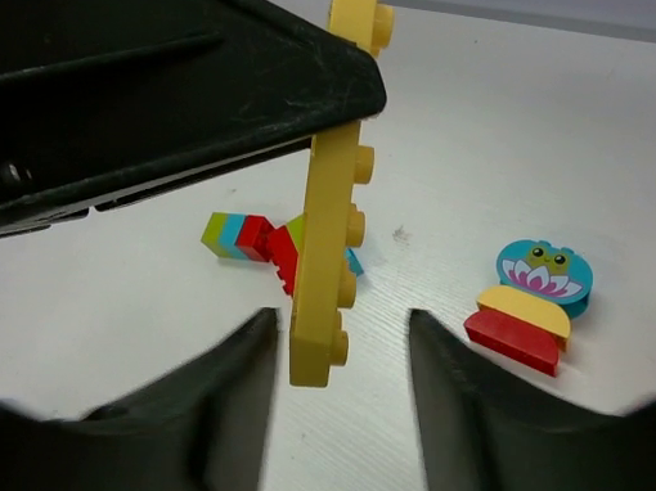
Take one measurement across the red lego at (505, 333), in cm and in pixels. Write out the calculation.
Actual span ≈ 6.0 cm
Endpoints: (468, 317), (558, 358)
Span in the image = sqrt((558 - 468)^2 + (358 - 317)^2) = 99 px
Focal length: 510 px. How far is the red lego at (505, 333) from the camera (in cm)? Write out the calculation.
Distance = focal length * actual span / span in the image = 510 * 6.0 / 99 = 30.9 cm
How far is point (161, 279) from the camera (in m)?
0.494
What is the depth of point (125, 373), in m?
0.453
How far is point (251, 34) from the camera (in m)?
0.102
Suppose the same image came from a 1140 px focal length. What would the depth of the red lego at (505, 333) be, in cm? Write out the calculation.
Distance = focal length * actual span / span in the image = 1140 * 6.0 / 99 = 69.1 cm
